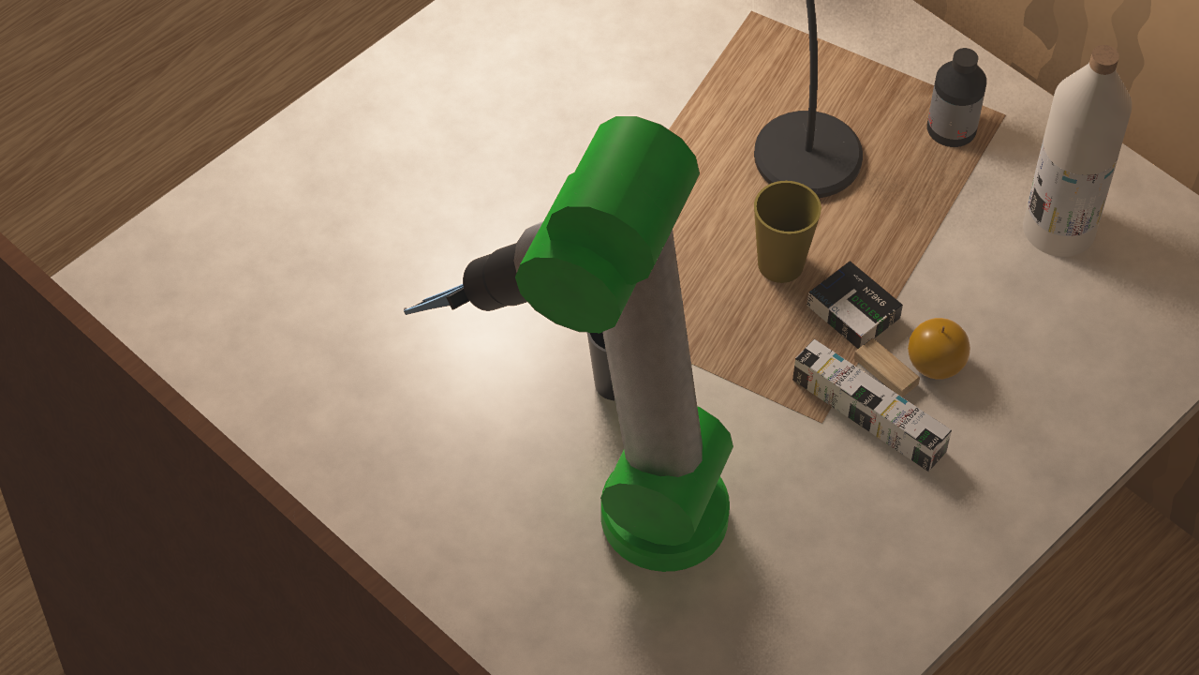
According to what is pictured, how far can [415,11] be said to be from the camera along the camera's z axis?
169.66 inches

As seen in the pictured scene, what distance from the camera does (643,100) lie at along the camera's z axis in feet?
10.233

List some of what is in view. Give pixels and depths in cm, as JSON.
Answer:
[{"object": "bottle", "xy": [1078, 157], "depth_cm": 283.6}]

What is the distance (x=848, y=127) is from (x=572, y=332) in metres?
0.450

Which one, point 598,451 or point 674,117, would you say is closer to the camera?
point 598,451

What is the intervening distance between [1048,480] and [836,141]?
0.521 metres

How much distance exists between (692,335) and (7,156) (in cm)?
164.5

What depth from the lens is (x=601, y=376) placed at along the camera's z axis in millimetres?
2820

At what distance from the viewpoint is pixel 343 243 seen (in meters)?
2.984

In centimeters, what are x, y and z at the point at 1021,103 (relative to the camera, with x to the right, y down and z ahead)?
(52.8, -29.2, 312.4)

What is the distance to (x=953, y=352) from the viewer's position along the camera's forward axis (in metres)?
2.834

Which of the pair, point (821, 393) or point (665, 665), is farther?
point (821, 393)

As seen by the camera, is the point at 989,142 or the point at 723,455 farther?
the point at 989,142

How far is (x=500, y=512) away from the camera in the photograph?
277.1cm

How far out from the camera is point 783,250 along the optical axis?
2.894m

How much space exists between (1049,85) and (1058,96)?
1.705 ft

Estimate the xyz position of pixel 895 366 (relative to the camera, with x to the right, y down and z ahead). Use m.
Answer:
(0.341, 0.033, 2.871)

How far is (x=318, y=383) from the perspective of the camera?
2.867 meters
